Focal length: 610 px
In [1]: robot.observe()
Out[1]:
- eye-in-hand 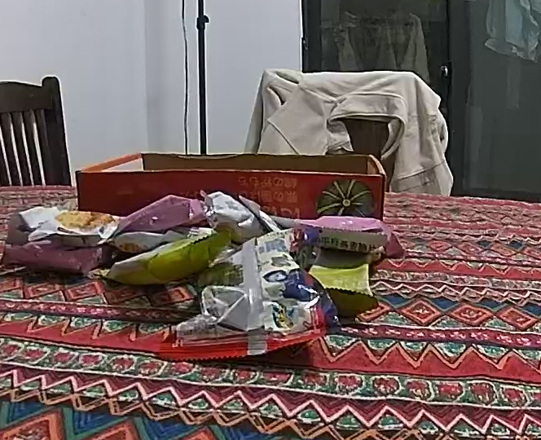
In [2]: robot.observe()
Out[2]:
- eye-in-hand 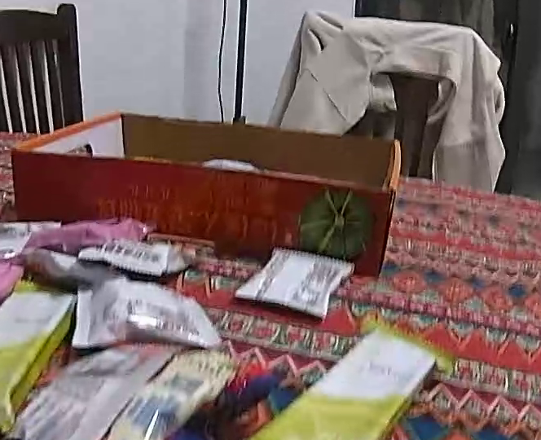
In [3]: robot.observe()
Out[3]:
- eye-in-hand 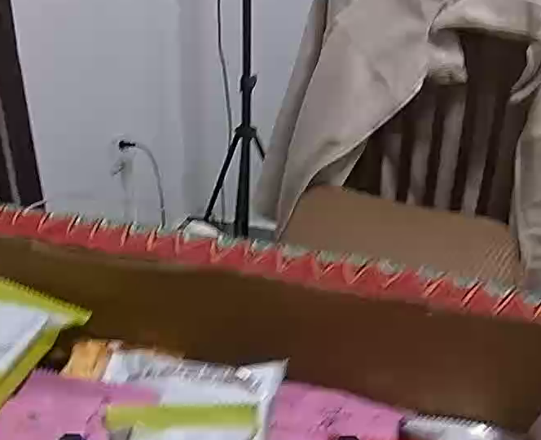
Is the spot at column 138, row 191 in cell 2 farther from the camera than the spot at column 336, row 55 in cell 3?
No
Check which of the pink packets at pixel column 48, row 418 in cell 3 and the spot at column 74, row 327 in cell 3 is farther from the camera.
spot at column 74, row 327 in cell 3
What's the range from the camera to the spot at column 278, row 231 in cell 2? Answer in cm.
46.0
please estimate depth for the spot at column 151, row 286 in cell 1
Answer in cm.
45.4
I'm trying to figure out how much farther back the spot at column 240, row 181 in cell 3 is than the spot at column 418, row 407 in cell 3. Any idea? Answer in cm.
133.9
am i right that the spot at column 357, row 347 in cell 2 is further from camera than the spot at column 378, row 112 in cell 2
No
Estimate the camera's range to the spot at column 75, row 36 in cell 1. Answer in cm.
165.2
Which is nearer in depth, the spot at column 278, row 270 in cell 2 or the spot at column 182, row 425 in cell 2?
spot at column 182, row 425 in cell 2
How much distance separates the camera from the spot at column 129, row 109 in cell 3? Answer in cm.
149.2
